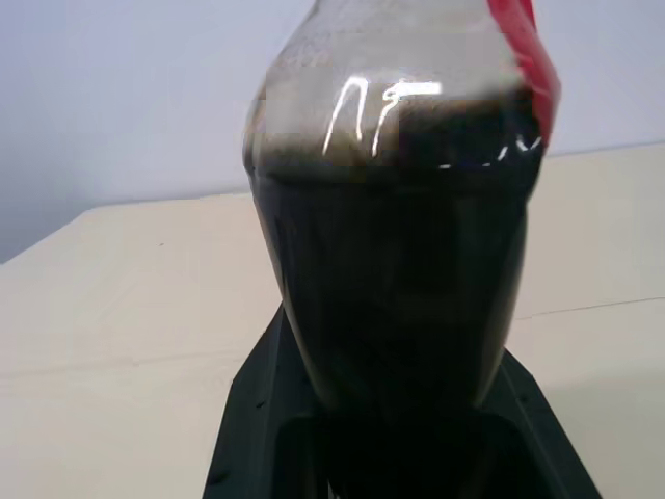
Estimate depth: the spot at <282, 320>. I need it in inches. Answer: Approx. 2.8 inches.
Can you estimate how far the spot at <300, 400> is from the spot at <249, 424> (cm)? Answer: Approx. 0.8 centimetres.
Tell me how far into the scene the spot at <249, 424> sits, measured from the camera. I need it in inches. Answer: Approx. 2.3 inches.
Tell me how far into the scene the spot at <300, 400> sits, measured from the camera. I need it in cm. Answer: Approx. 6.0 centimetres.
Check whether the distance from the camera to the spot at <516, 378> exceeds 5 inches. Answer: No.
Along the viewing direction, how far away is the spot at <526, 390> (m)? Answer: Approx. 0.067 metres.
